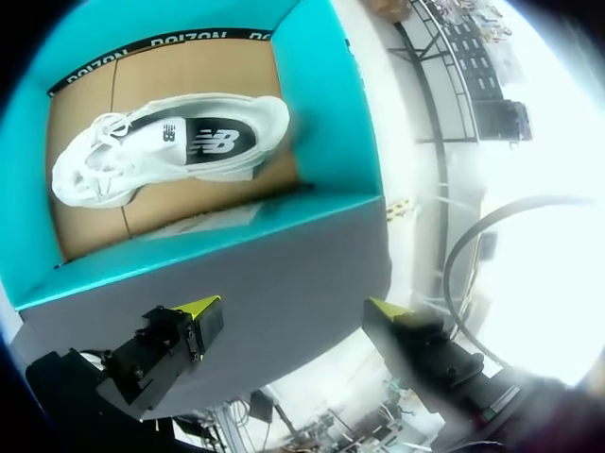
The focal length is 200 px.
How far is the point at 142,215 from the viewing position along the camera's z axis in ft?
0.65

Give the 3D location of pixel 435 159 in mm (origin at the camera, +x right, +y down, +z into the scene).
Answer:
(1735, -858, 1942)

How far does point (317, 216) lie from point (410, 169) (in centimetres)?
201.3

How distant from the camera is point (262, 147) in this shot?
0.535 feet

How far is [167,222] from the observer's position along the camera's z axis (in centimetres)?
21.8

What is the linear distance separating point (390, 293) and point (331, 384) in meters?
1.34

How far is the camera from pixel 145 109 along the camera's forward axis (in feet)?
0.34

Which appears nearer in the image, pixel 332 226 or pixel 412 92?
pixel 332 226

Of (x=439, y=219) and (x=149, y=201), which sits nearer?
(x=149, y=201)

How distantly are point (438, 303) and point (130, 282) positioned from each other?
9.934 ft

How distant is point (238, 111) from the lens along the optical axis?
0.599 ft

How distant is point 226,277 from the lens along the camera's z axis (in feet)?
0.90

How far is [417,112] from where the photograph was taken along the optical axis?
166.0cm

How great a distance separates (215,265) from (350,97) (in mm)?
266

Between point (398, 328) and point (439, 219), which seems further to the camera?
point (439, 219)

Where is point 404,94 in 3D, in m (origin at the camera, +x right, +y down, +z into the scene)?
(1.129, -1.393, 1.519)

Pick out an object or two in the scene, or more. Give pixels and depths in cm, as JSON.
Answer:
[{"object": "box", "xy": [340, 113], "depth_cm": 17.8}]

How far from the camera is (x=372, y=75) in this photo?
4.263ft
